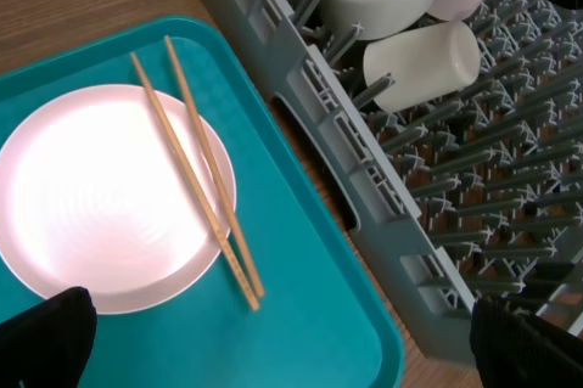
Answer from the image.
Taken left-right from the claw, the wooden chopstick at (171, 136) is located 3.8 in left.
Ignoring sideways offset, the plate at (97, 225) is ahead of the fingertips along the tool axis by 7.8 in.
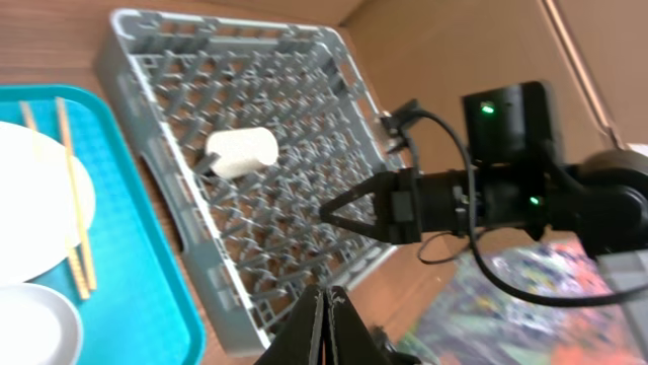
Taken left-right from the claw, the small white cup at (244, 147) is located 4.5 in left.
Ignoring sideways offset, the small white cup at (244, 147) is ahead of the fingertips along the tool axis by 14.7 in.
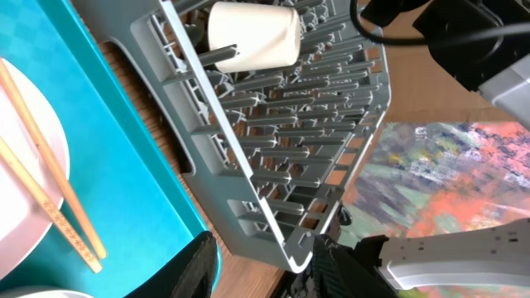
Taken left-right from the claw, the grey dish rack at (271, 125) is located 0.3 in right.
Ignoring sideways offset, the grey dish rack at (271, 125) is ahead of the fingertips along the tool axis by 10.7 in.
